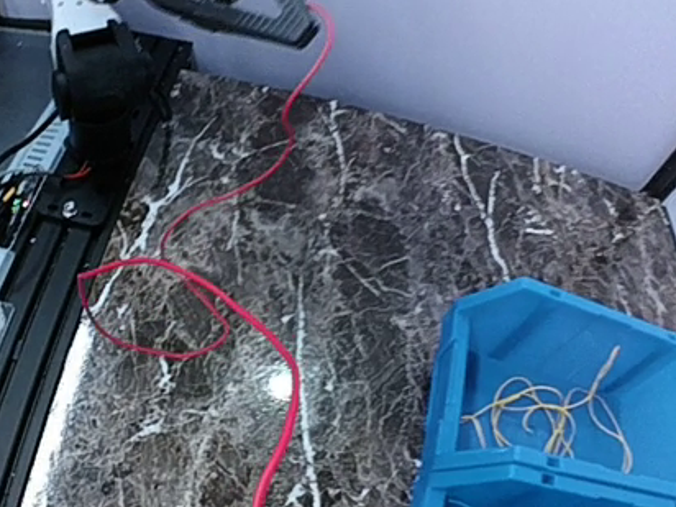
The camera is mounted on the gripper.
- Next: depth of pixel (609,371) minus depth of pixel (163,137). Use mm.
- roughly -80 millimetres
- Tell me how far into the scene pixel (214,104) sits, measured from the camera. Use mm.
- roughly 620 millimetres
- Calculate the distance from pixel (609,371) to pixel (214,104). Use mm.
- roughly 508 millimetres
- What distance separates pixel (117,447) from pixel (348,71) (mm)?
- roughly 520 millimetres
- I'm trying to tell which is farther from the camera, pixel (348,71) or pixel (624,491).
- pixel (348,71)
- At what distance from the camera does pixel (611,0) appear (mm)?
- roughly 576 millimetres
